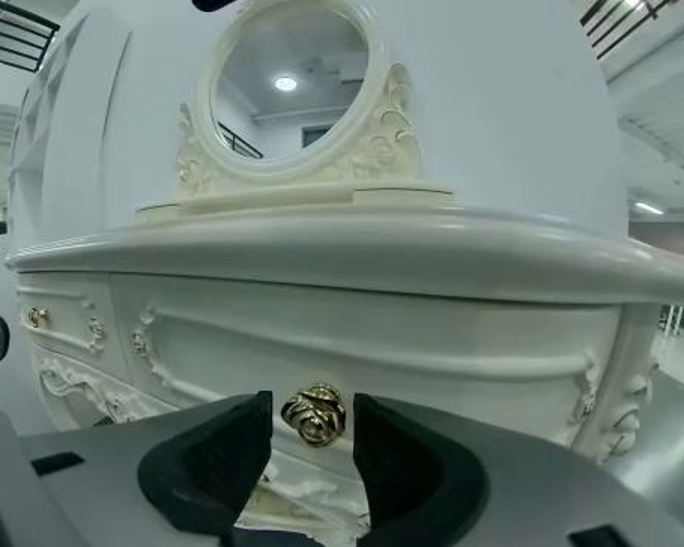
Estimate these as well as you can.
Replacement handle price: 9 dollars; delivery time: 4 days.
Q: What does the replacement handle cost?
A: The replacement handle costs 9 dollars.
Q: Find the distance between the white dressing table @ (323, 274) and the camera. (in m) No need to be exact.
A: 0.09 m
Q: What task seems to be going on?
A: Gripping a knob to move a drawer.
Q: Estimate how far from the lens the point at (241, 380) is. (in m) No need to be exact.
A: 0.12 m
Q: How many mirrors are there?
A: One mirror.
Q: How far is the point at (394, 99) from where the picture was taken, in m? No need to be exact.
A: 0.44 m
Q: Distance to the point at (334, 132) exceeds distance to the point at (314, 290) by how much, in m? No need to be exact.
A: 0.36 m
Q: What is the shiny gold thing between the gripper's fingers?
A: It is a rose-shaped drawer knob.
